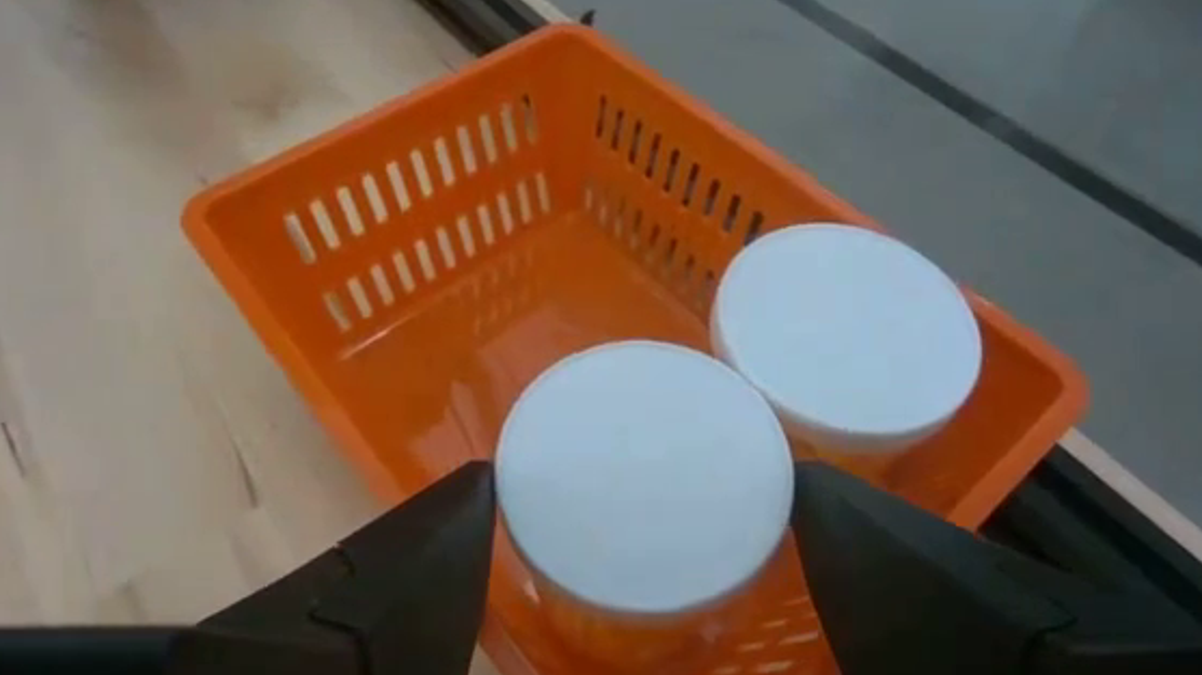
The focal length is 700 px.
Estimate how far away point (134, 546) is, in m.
0.169
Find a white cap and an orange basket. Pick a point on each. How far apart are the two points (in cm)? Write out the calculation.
White cap: at (642, 458), depth: about 10.5 cm
Orange basket: at (506, 225), depth: about 20.9 cm
Difference across the image: about 6.4 cm
Depth difference = 20.9 - 10.5 = 10.4 cm
Distance = sqrt(difference across the image^2 + depth difference^2) = sqrt(6.4^2 + 10.4^2) = 12.2 cm
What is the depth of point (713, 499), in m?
0.102
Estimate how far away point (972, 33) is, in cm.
173.1
